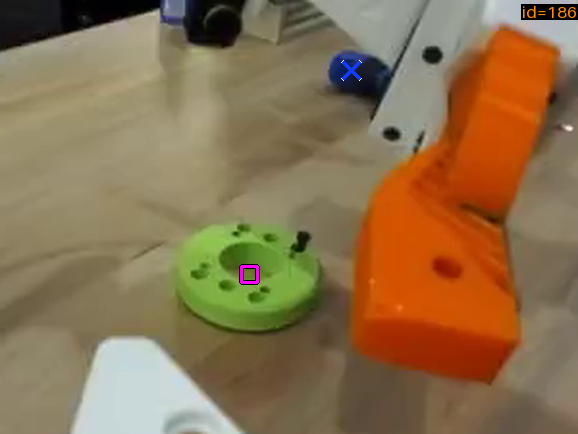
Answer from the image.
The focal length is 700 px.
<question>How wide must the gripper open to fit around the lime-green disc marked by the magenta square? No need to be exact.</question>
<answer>3 inches</answer>
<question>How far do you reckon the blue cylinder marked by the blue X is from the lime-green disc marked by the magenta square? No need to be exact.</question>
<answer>12 inches</answer>
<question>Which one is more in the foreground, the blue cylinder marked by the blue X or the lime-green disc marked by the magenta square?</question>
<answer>the lime-green disc</answer>
